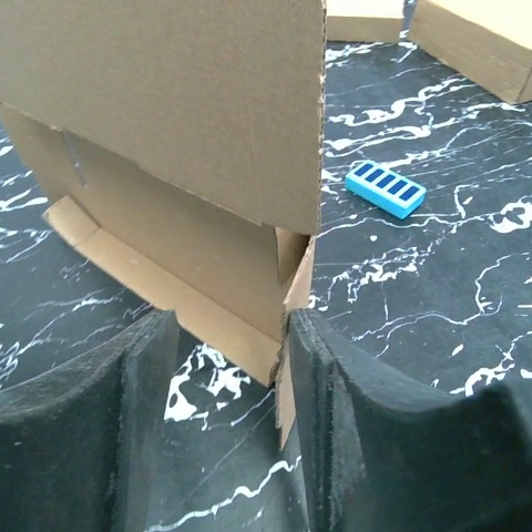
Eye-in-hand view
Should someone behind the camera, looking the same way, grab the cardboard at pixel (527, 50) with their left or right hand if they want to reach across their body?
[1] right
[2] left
[2] left
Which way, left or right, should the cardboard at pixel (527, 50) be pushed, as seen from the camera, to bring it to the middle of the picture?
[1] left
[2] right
[1] left
